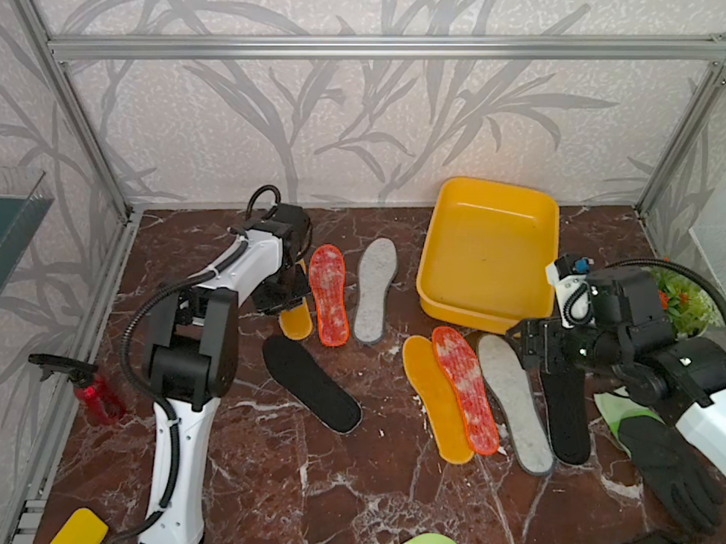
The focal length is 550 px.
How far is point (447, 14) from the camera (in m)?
0.939
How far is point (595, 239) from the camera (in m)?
1.177
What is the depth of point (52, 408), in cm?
98.2
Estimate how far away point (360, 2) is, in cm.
92.6
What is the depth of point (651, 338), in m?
0.571
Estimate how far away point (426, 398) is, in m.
0.939
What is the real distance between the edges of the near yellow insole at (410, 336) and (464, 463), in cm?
23.9
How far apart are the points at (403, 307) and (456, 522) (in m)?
0.390
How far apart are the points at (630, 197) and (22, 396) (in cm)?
127.7
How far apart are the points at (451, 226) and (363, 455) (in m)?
0.523
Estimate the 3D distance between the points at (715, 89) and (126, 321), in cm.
117.8
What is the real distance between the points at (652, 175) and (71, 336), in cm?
124.9
